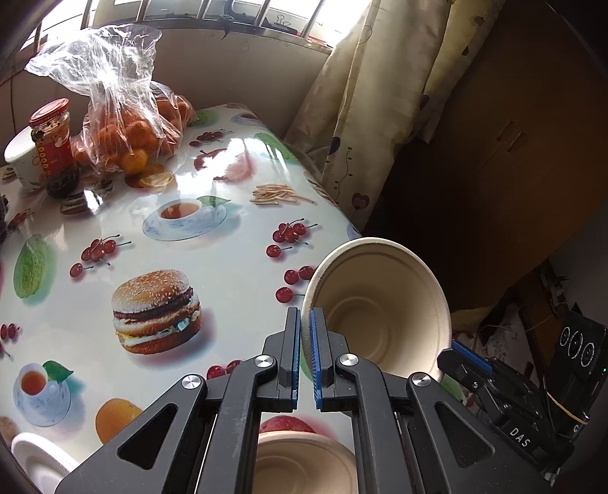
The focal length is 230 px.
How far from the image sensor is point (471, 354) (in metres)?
0.14

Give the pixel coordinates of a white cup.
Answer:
[23, 160]

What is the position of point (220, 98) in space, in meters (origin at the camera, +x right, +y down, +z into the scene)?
(-0.202, -0.388, 0.459)

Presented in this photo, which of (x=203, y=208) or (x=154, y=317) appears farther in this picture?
(x=203, y=208)

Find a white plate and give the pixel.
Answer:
(37, 456)

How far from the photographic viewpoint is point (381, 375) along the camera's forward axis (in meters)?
0.07

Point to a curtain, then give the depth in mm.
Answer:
(360, 114), 408 mm

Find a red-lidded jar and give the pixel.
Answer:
(51, 141)

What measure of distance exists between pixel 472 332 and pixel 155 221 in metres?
1.13

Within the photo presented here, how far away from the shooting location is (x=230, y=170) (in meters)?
0.34

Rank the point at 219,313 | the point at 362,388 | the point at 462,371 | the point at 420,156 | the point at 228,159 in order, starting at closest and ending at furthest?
1. the point at 362,388
2. the point at 462,371
3. the point at 219,313
4. the point at 228,159
5. the point at 420,156

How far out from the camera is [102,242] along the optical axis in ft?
0.65

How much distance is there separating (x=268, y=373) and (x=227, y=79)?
1.995 ft

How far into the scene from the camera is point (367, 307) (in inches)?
7.62

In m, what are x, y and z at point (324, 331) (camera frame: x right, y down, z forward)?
(0.010, 0.034, 0.101)

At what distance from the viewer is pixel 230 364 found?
0.634 feet

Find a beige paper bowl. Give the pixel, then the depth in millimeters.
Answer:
(380, 304), 195 millimeters

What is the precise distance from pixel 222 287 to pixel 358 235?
0.713ft

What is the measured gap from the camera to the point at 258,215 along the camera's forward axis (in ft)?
1.00

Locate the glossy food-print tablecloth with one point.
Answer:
(228,266)

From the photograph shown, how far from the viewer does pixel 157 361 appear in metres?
0.17

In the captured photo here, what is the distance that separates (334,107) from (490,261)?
2.469 ft

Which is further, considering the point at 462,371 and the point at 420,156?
the point at 420,156
